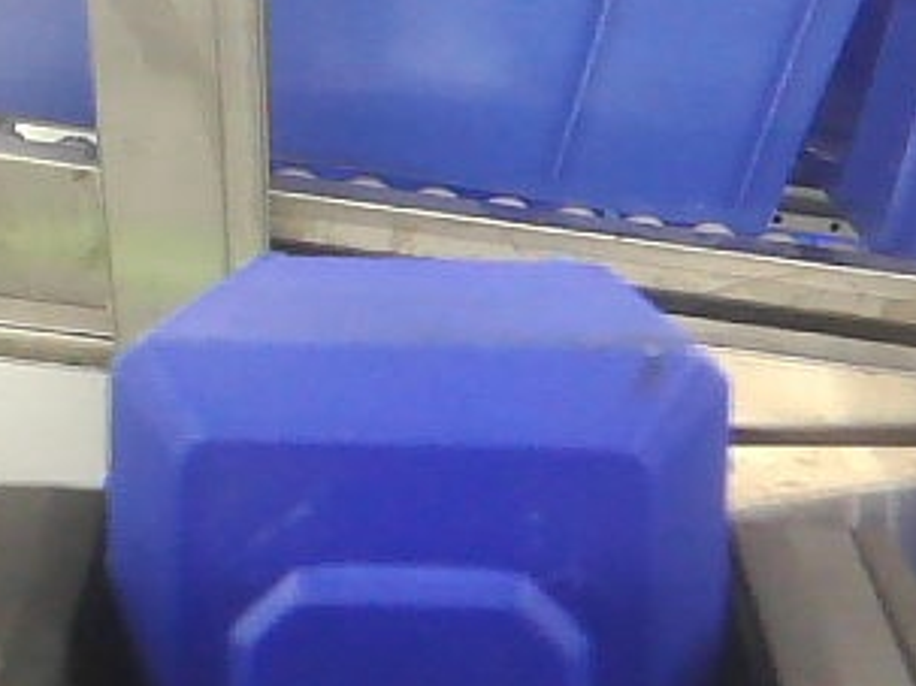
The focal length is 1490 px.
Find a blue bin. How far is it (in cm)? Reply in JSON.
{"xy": [421, 491], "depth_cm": 8.8}
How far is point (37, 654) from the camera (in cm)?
9.1
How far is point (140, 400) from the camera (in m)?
0.096
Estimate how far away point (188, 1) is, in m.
0.544
